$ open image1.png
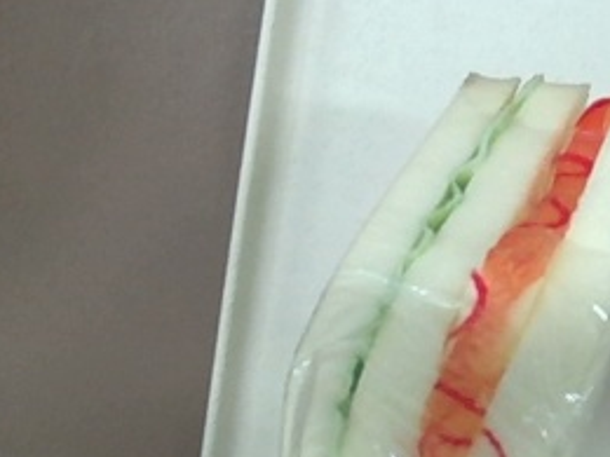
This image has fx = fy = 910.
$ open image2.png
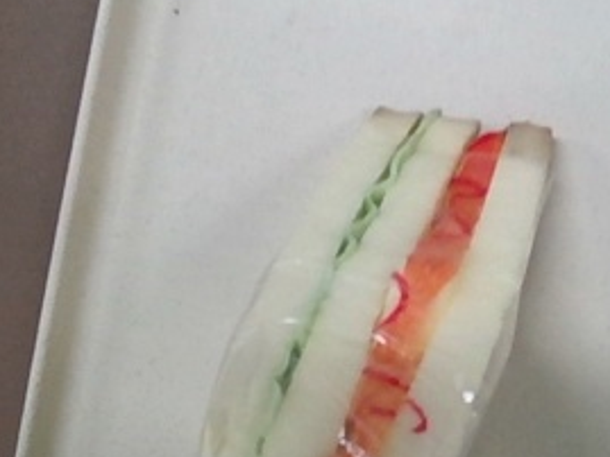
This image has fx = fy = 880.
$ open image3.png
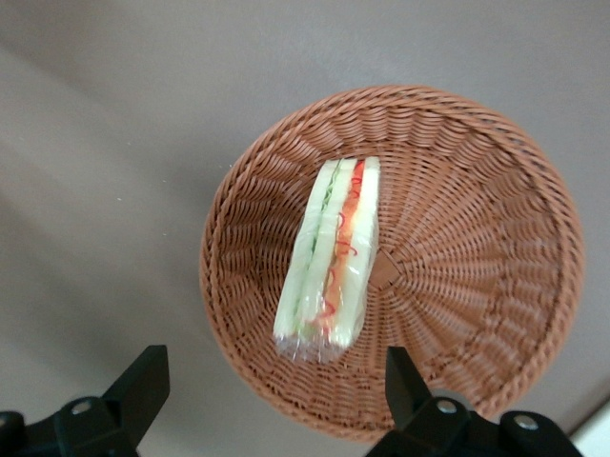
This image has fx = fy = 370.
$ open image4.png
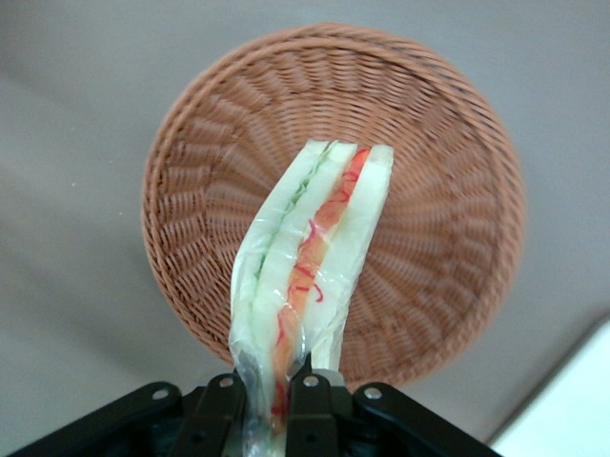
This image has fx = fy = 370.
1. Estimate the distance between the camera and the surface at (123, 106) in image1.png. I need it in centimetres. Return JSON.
{"answer_cm": 29.2}
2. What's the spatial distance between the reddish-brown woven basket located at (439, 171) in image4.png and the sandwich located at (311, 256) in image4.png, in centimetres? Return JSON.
{"answer_cm": 19.3}
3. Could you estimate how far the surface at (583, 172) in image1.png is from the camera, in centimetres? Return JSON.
{"answer_cm": 17.5}
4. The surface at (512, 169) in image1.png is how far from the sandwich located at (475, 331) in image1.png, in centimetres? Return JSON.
{"answer_cm": 4.3}
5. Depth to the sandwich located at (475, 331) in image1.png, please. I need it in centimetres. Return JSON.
{"answer_cm": 15.3}
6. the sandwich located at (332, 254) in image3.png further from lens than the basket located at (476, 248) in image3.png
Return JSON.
{"answer": false}
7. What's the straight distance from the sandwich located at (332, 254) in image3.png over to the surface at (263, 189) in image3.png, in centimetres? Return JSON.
{"answer_cm": 9.5}
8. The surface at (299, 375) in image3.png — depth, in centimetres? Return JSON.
{"answer_cm": 33.9}
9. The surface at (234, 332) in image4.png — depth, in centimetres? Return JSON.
{"answer_cm": 13.4}
